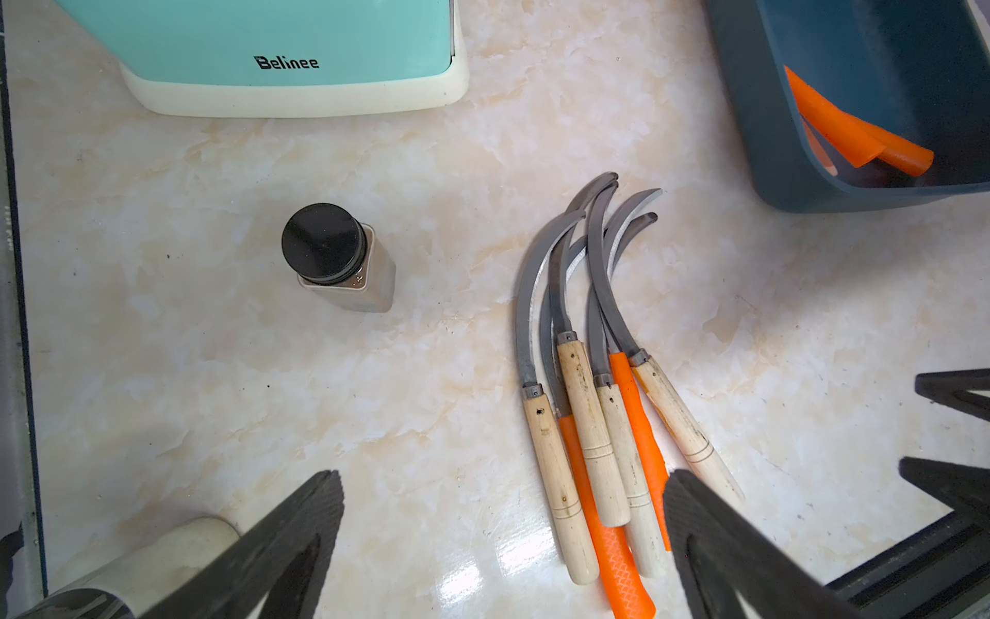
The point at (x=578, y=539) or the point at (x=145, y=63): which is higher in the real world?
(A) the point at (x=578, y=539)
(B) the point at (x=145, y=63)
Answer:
(B)
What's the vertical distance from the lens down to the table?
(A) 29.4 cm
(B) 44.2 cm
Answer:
(A)
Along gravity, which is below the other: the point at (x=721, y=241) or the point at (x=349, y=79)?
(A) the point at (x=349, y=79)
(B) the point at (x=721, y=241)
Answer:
(B)
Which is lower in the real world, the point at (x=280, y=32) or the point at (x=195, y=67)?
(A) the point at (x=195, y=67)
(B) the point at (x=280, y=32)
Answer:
(A)
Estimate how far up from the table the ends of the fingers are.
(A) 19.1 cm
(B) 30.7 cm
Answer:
(A)
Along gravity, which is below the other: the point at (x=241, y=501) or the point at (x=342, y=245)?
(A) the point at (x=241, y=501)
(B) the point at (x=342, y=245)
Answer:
(A)
